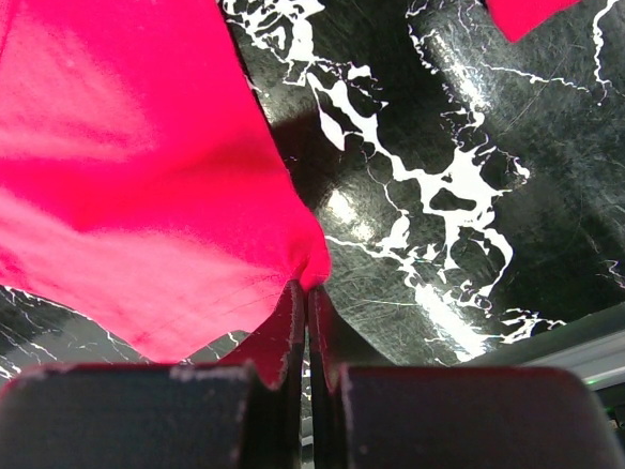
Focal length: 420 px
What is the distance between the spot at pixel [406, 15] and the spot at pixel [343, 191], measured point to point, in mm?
Straight line: 67 mm.
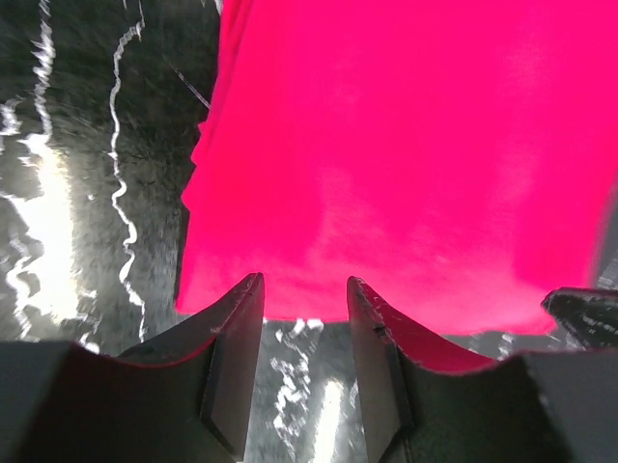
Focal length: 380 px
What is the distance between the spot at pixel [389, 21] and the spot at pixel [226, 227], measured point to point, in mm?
Straight line: 122 mm.
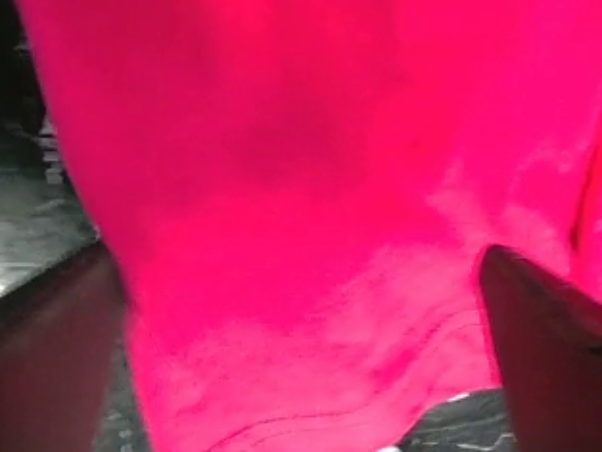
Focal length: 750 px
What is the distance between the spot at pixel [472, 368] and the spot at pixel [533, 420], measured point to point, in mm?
Straight line: 103 mm.
